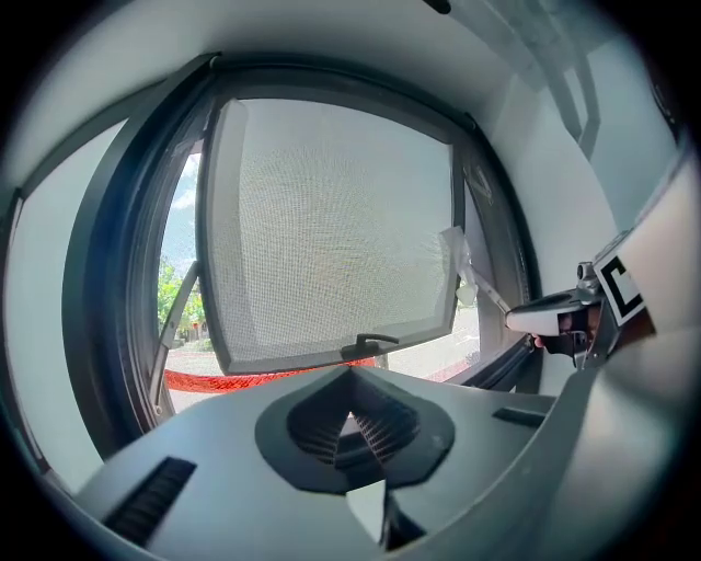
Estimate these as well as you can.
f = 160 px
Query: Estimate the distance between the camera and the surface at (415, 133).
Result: 44.5 centimeters
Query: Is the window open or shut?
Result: The window is open, with its lower edge swung away from the frame.
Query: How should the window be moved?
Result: Grip the dark handle at its bottom edge and move it gently so the side arms aren't strained.
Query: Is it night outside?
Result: No, it is bright daylight outside.
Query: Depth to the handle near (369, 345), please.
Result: 48.8 centimeters
